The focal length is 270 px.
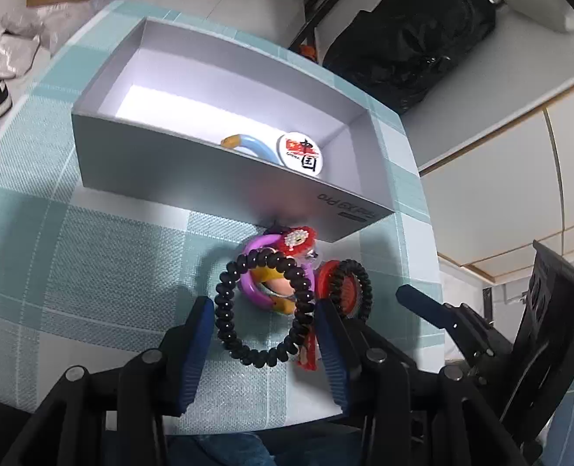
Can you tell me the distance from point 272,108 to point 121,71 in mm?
117

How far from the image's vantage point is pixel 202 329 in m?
0.092

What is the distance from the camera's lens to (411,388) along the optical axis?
0.067 meters

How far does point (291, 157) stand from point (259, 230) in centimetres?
6.9

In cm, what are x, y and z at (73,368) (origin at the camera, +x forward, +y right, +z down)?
(5.6, -6.6, 4.2)

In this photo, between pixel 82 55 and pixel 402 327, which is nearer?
pixel 82 55

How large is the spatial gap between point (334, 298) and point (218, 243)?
0.272ft

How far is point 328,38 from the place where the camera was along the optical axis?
3.241 ft

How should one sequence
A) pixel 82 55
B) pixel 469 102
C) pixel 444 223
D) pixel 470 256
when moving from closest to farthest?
pixel 82 55
pixel 469 102
pixel 444 223
pixel 470 256

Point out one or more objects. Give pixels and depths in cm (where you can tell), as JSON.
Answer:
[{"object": "black spiral hair tie", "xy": [225, 309]}, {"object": "red flower clip", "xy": [298, 238], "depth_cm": 15.8}, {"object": "blue ring", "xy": [252, 146]}, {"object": "grey box", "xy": [198, 174], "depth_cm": 12.0}, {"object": "white badge", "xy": [303, 152], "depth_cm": 21.5}]

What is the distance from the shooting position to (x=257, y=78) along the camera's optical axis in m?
0.169

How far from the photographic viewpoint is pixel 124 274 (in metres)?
0.121

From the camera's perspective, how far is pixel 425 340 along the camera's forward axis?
23.8 centimetres

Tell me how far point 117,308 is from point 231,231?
0.083 meters

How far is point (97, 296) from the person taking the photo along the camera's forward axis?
10.9 centimetres

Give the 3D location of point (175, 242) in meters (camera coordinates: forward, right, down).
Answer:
(0.143, -0.063, 0.005)

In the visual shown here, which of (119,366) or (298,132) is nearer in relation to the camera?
(119,366)

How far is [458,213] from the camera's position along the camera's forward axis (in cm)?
63.9
